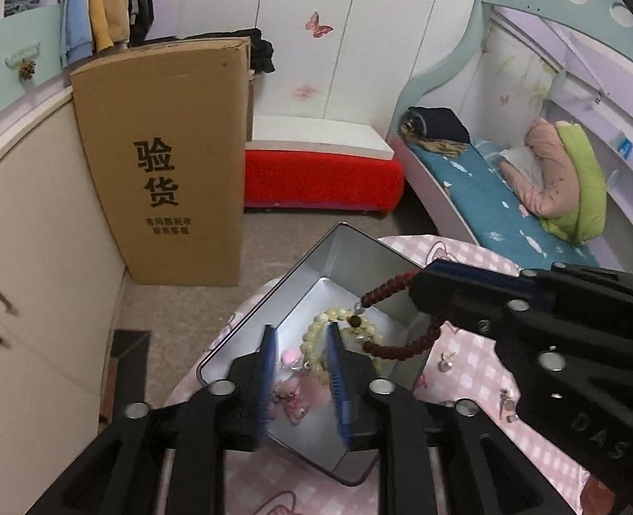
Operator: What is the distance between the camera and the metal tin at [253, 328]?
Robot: 0.150 m
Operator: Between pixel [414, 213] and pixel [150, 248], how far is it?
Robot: 1.360 m
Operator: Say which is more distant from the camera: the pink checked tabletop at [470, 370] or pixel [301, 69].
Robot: Pixel [301, 69]
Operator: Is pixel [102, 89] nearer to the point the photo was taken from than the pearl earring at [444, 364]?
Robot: Nope
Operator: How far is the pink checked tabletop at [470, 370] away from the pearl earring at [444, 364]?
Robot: 0.031 m
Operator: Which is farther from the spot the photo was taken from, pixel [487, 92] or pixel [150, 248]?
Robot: Pixel [487, 92]
